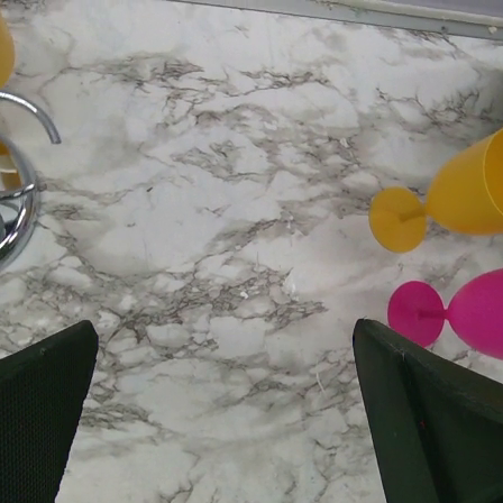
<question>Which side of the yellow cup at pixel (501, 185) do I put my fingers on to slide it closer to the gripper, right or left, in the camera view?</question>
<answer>right</answer>
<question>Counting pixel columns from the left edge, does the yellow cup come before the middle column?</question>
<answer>no</answer>
